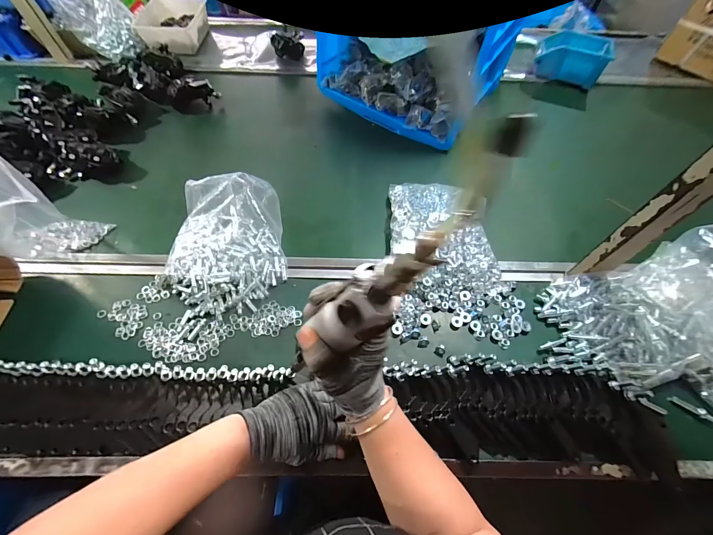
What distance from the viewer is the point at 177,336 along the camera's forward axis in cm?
48.8

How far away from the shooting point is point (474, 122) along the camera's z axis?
37.57 inches

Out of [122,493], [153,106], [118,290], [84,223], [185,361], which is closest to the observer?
[122,493]

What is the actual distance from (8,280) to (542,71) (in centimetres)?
130.7

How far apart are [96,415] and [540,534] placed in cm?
116.1

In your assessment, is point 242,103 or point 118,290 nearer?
point 118,290

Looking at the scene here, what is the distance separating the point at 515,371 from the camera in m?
0.437

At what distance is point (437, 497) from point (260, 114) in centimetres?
87.5

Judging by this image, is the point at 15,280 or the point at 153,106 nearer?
the point at 15,280

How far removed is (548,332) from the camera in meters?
0.503

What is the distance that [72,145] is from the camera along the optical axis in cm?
63.7

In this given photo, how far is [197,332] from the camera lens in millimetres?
493

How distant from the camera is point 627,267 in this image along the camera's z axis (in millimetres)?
579

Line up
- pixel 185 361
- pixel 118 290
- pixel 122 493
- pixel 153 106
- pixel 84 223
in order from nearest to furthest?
pixel 122 493
pixel 185 361
pixel 118 290
pixel 84 223
pixel 153 106

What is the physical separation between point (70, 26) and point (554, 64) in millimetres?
1317

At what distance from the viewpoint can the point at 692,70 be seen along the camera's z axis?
95.5 cm

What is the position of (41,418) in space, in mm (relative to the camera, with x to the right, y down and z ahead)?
(-410, 198, 416)

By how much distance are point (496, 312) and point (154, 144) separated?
2.641 feet

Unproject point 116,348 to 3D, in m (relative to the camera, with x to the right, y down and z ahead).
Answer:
(-0.359, 0.122, 0.477)

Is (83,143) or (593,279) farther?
(83,143)

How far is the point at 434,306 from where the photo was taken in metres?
0.517

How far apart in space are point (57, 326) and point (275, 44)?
0.864 meters

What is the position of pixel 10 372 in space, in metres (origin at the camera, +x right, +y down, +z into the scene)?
(-0.457, 0.140, 0.423)
